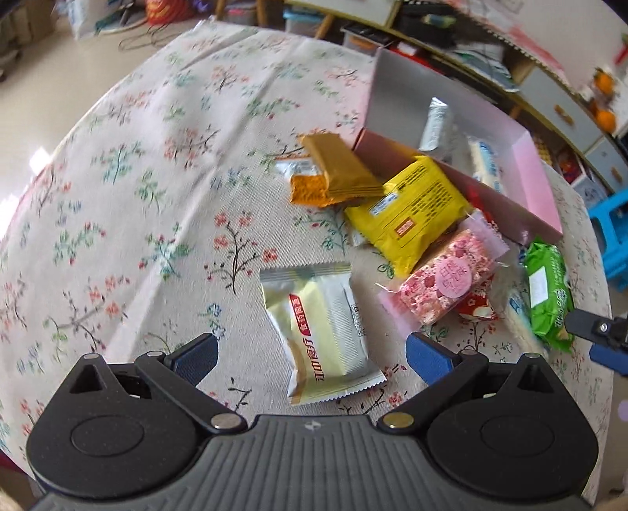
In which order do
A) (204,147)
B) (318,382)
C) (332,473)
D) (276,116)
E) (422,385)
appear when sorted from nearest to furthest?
(332,473) < (318,382) < (422,385) < (204,147) < (276,116)

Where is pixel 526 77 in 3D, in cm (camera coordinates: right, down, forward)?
(78.8, -69.6, 67.1)

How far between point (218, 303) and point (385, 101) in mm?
290

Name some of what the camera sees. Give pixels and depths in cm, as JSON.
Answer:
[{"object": "silver packet", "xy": [436, 124], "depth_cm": 25.7}, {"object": "green packet", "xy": [547, 291], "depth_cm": 19.1}, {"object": "gold bar", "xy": [341, 168], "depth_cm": 19.8}, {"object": "pale yellow packet", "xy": [325, 330], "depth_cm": 17.0}, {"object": "pink packet", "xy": [448, 283], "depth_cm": 17.8}, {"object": "pink box", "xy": [538, 173], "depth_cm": 28.0}]

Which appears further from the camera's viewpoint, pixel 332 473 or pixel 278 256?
pixel 278 256

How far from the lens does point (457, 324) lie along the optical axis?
21.1 centimetres

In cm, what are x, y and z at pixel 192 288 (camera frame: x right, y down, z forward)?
(-7.7, 1.3, 17.9)

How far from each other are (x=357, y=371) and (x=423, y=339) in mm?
59

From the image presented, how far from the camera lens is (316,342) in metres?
0.17

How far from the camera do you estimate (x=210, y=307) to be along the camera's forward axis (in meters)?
0.18

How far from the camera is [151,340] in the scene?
6.31 inches

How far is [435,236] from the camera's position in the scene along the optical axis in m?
0.19

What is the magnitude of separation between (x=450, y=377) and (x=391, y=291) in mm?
131

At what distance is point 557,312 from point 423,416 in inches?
8.01

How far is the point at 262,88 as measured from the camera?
0.866 feet

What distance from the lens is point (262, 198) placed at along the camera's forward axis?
0.703 feet

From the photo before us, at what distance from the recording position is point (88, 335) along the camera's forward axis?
0.492 ft

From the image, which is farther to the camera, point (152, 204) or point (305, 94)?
point (305, 94)
